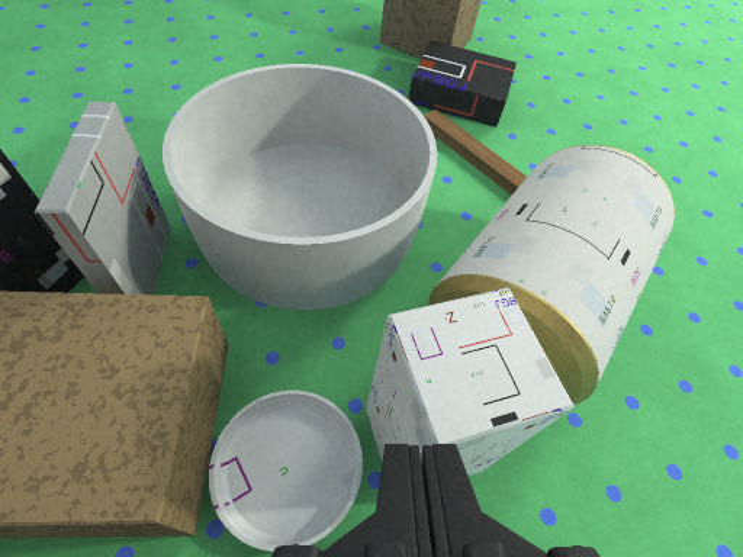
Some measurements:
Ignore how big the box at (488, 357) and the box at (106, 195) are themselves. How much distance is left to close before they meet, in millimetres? roughly 114mm
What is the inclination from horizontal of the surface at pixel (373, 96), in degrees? roughly 90 deg
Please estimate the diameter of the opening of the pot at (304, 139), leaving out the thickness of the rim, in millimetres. roughly 122mm
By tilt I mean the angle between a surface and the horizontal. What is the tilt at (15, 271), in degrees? roughly 90 deg
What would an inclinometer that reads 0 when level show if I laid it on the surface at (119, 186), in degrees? roughly 90 deg
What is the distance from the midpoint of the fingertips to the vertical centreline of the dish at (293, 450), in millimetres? roughly 41mm
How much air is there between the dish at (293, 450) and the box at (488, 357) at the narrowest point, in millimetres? roughly 8mm
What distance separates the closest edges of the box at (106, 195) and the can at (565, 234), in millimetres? roughly 133mm
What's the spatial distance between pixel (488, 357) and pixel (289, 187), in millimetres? roughly 180mm
